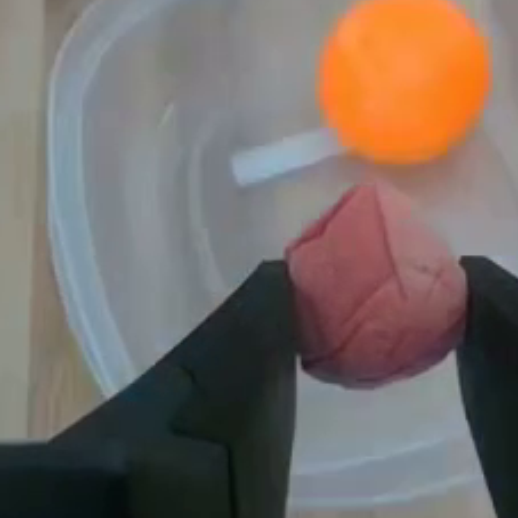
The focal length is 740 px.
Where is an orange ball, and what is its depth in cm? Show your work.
Pixel: (405, 53)
Opposite edges: (320, 77), (489, 77)
Apparent span = 489 - 320 = 169 px
Actual span ≈ 5.0 cm
Distance = focal length × actual span / apparent span = 740 × 5.0 / 169 = 21.9 cm
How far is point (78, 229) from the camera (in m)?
0.213
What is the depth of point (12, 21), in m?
0.304
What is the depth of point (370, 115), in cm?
21.6
